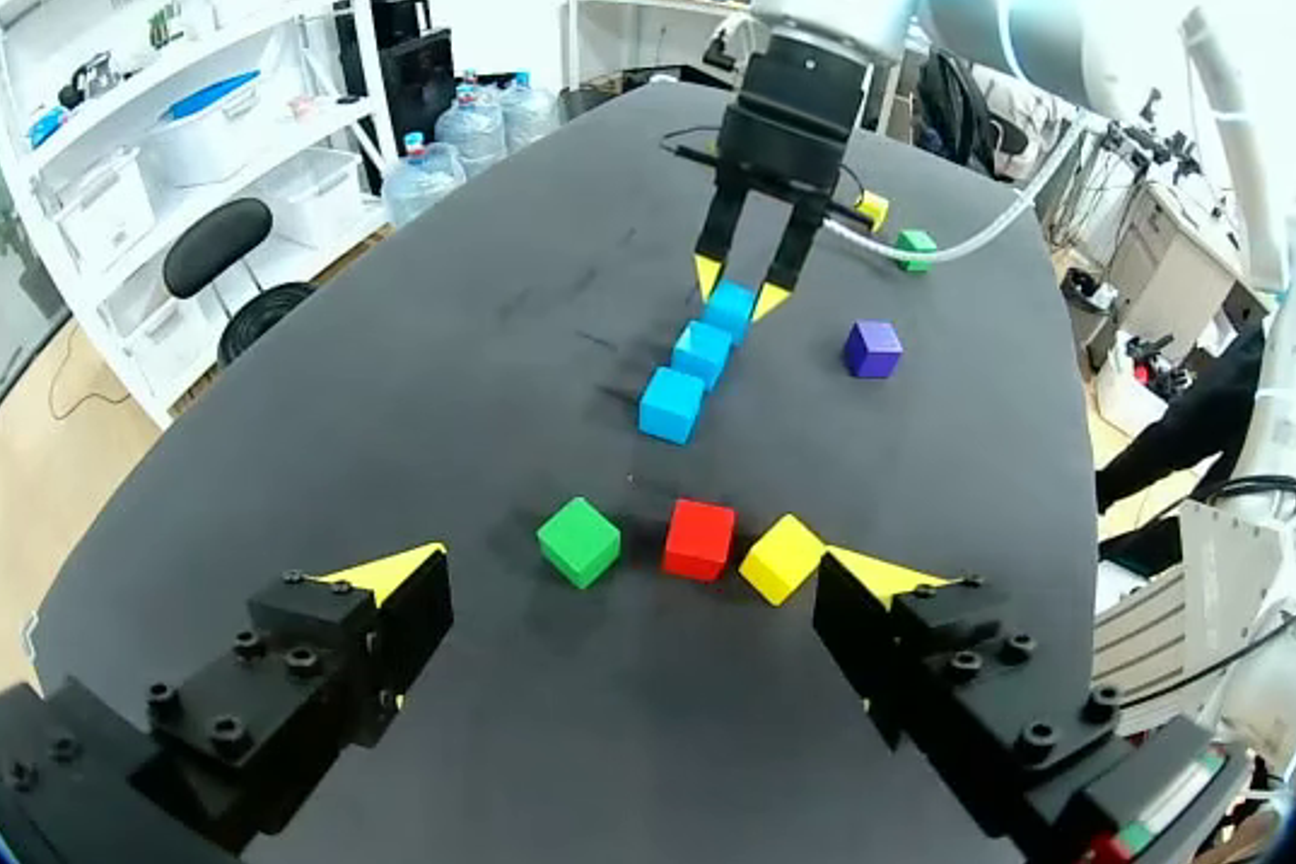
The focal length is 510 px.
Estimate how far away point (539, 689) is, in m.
0.207
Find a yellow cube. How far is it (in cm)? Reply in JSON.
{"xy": [787, 551], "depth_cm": 22.9}
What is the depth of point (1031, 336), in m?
0.387
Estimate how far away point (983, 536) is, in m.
0.256
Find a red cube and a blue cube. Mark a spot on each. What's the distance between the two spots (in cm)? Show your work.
Red cube: pixel (701, 527), depth ≈ 23.9 cm
Blue cube: pixel (669, 404), depth ≈ 29.0 cm
Offset across the image ≈ 5.9 cm
Depth offset = 29.0 - 23.9 = 5.1 cm
Distance = √(offset across the image² + depth offset²) = √(5.9² + 5.1²) = 7.8 cm
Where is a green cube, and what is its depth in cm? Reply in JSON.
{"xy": [578, 539], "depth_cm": 23.3}
